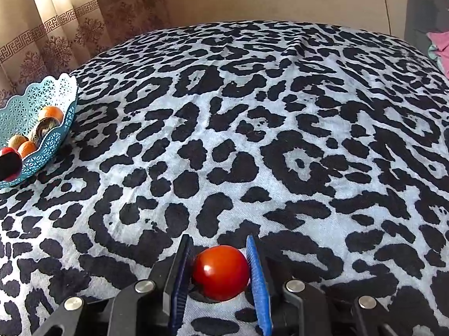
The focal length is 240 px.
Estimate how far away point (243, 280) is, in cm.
9.9
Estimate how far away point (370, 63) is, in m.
0.277
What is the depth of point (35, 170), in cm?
22.0
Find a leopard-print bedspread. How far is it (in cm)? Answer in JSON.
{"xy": [324, 141], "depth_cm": 19.8}
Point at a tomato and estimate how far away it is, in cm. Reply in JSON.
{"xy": [220, 273], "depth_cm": 9.6}
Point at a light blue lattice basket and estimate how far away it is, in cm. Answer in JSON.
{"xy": [17, 117], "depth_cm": 28.9}
